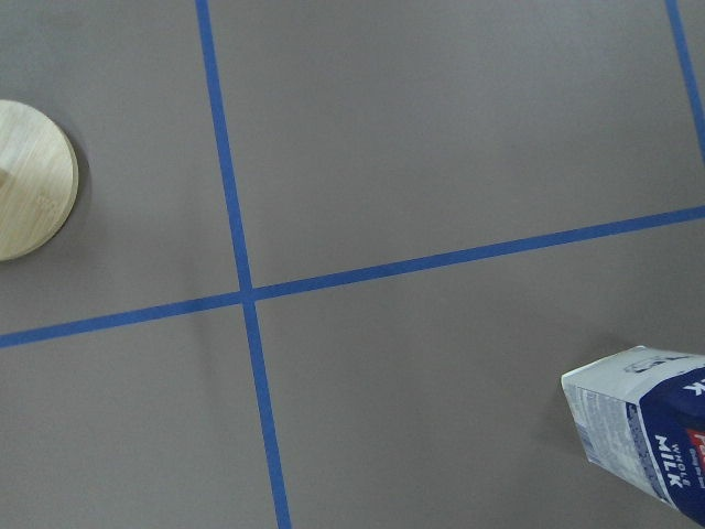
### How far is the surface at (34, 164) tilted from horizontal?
About 1 degree

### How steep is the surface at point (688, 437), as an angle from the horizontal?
About 80 degrees

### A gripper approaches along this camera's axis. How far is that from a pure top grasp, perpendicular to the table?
About 6 degrees

